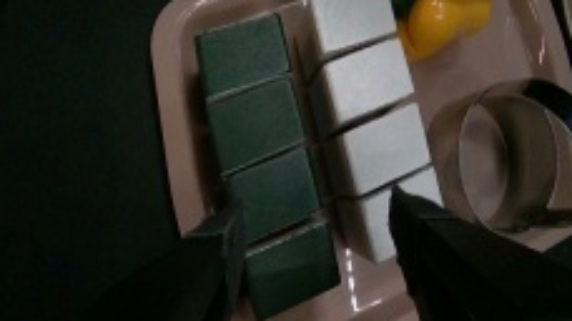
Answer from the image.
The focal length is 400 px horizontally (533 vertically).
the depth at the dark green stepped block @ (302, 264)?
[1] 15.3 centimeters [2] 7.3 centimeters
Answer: [1]
